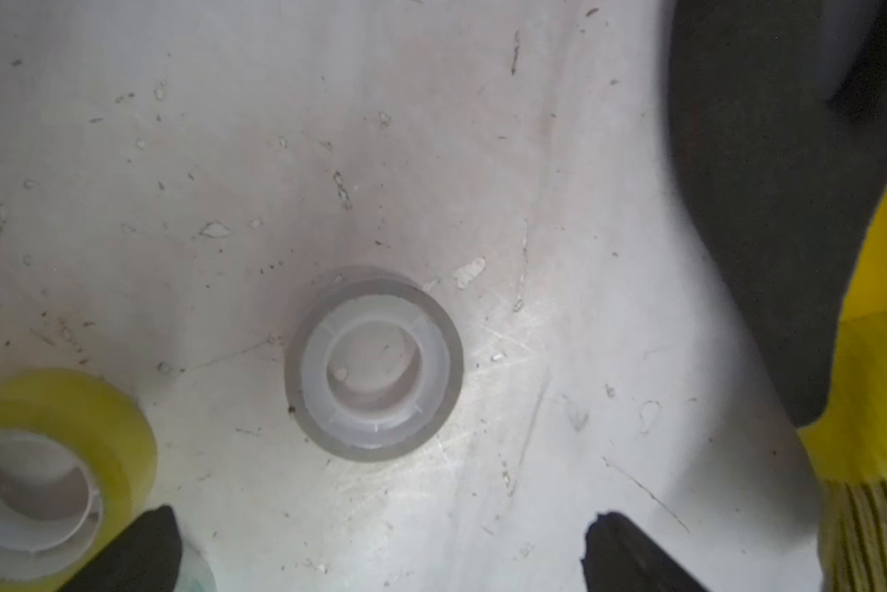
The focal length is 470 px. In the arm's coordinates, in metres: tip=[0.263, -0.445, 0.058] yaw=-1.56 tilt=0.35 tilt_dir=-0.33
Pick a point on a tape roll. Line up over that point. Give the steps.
Tape roll: pixel (23, 479)
Going straight down, the gripper lands at: (374, 449)
Error right in the image ≈ -0.091 m
Error up in the image ≈ -0.003 m
Image right, in the arm's axes = (cos(yaw), sin(yaw)) = (cos(-1.56), sin(-1.56)) = (0.011, -1.000)
Image up, in the arm's axes = (-sin(yaw), cos(yaw)) = (1.000, 0.011)
Move = error right × image right + error up × image up = -0.091 × (0.011, -1.000) + (-0.003) × (1.000, 0.011) = (-0.004, 0.091) m
New position = tip + move = (0.263, -0.445) + (-0.004, 0.091) = (0.259, -0.354) m
Distance to move = √((-0.004)² + 0.091²) = 0.091 m
Lined up before the move (within 0.02 m)? 0.091 ≥ 0.02, so no
